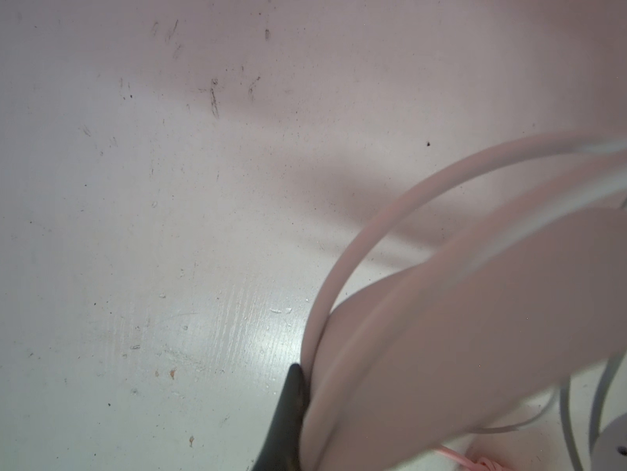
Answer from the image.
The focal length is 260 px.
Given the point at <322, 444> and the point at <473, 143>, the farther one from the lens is the point at <473, 143>.
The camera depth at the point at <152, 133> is 17.4 cm.
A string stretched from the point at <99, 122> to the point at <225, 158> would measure 8.4 cm.
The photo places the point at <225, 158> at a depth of 18.1 cm.
